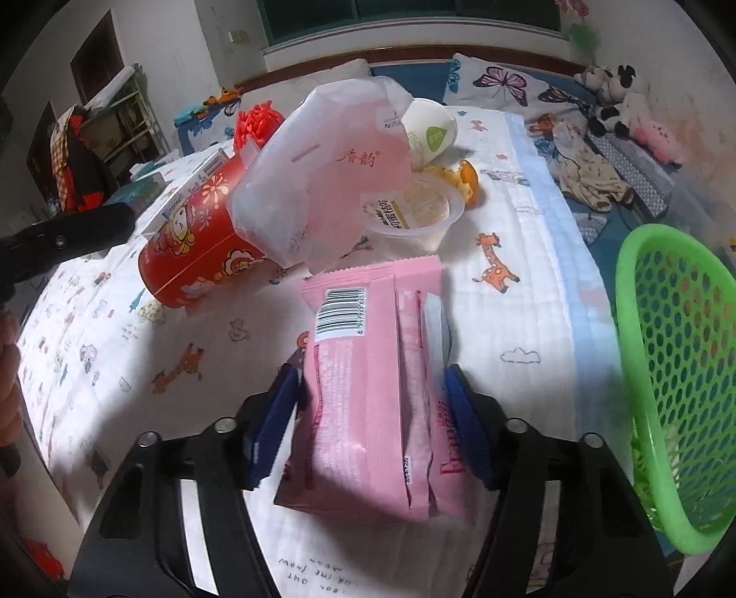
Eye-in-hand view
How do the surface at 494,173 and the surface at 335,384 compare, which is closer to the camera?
the surface at 335,384
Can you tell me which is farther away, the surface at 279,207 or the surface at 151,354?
the surface at 151,354
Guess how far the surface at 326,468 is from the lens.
around 8cm
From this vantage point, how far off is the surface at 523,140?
around 28cm
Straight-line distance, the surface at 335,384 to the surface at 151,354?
around 16cm
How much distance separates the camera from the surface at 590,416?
around 9cm
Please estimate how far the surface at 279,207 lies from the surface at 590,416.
around 18cm
